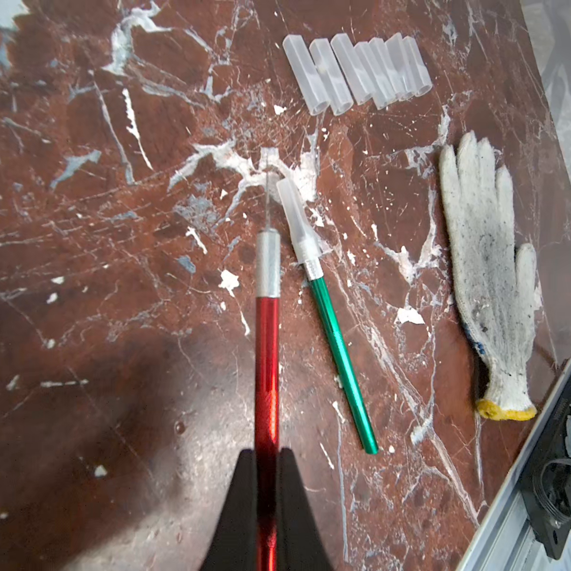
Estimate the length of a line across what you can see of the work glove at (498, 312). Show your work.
Real size ≈ 21.8 cm
Opposite edges: (478, 142), (512, 419)
Apparent size = √((512 − 478)² + (419 − 142)²) = 279 px
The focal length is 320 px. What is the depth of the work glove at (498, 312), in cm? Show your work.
Distance from the camera = focal length × real size ÷ apparent size = 320 × 21.8 ÷ 279 = 25.0 cm
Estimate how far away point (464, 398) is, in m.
0.23
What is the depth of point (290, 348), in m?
0.16
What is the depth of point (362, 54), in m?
0.21
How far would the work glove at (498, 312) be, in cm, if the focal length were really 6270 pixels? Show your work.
Distance from the camera = focal length × real size ÷ apparent size = 6270 × 21.8 ÷ 279 = 489.9 cm
